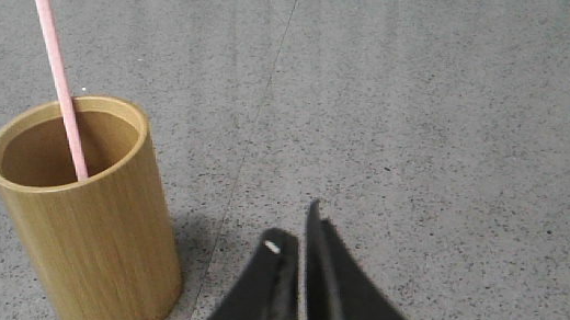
I need to line up with the bamboo cylinder seen at (97, 236). How far sideways, in mm? Leave out the unit. Positive means right.
-102

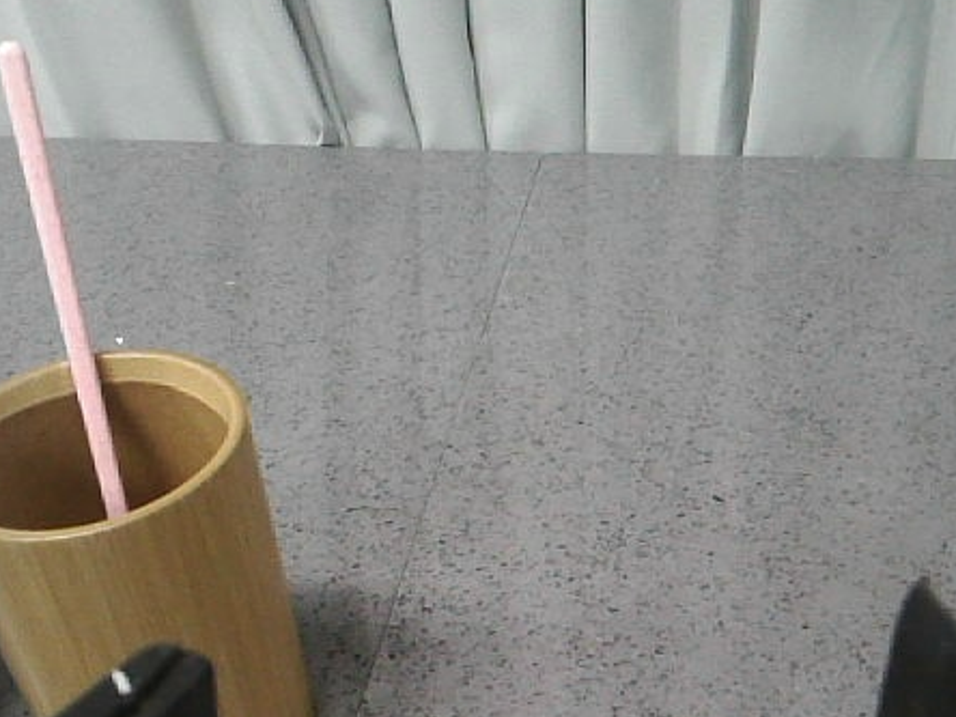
I need to line up with the bamboo cylinder seen at (76, 586). How far sideways, in mm? Leave out the unit. Positive means right.
-113

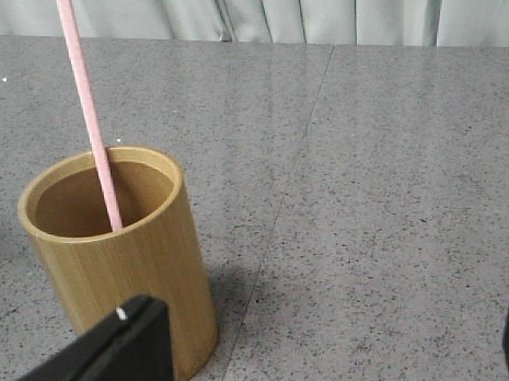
I need to line up with the bamboo cylinder seen at (100, 266). How far sideways, in mm? Leave out the unit. Use signs: + is right.
-112

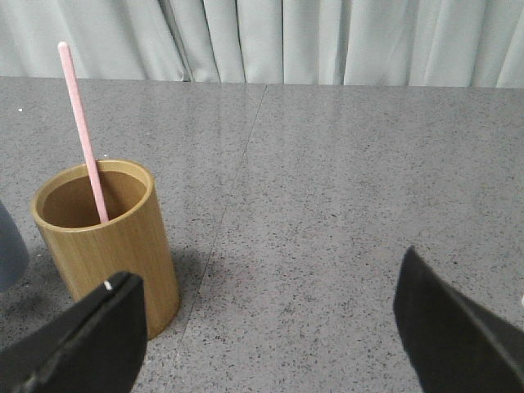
I need to line up with the blue cup seen at (13, 250). How far sideways, in mm? Leave out the unit. Positive means right.
-193

